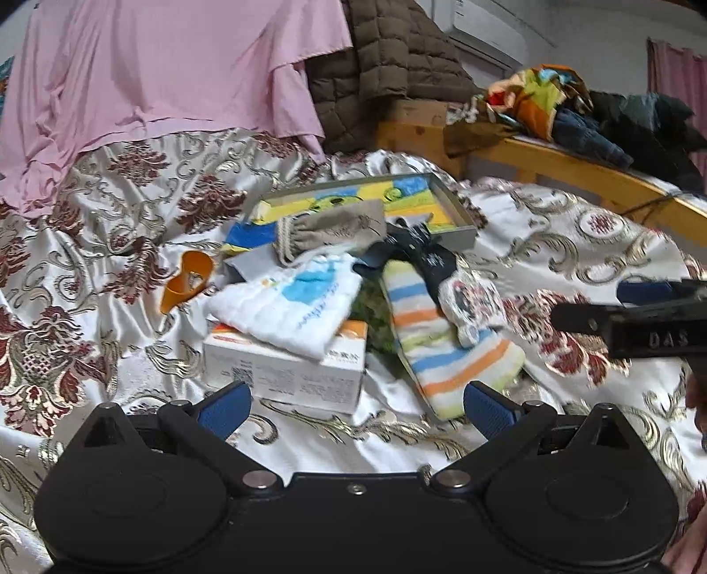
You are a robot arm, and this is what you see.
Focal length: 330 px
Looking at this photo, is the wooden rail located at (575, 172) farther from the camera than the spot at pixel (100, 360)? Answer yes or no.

yes

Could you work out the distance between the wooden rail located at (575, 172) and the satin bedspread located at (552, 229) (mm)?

182 mm

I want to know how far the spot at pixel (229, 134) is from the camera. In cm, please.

71.9 cm

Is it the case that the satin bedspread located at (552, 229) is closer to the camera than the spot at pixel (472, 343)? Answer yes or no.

no

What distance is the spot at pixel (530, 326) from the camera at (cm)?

33.1 cm

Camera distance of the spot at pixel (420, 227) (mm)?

305 mm

